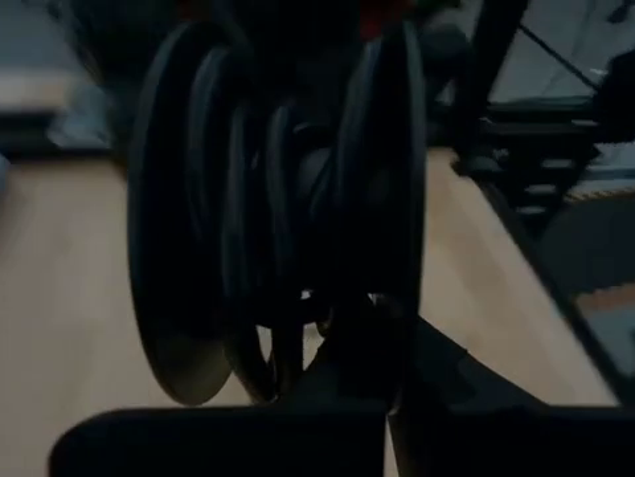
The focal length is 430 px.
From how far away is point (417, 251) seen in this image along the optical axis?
7.9cm

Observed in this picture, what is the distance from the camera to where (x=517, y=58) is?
2460mm

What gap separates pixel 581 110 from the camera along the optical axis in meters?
0.560

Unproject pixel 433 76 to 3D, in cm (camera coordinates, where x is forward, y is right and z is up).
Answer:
(23.8, 6.6, 9.1)

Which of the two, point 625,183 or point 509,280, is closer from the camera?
point 509,280

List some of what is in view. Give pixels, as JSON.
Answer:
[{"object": "cord", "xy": [279, 227]}]

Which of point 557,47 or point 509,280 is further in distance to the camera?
point 557,47

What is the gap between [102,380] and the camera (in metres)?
0.292

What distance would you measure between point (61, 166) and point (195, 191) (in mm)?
411

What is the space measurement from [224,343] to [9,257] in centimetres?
34.0

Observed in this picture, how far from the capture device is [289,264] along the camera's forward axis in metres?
0.093

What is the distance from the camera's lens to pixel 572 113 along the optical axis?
55.7 cm

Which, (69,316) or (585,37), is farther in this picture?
(585,37)

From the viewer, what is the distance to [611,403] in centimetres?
30.4

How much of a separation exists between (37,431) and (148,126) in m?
0.267

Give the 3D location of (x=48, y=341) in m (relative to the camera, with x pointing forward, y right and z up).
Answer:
(0.308, -0.188, -0.072)

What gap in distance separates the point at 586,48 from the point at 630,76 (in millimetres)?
2642

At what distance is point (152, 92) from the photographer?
0.294 ft
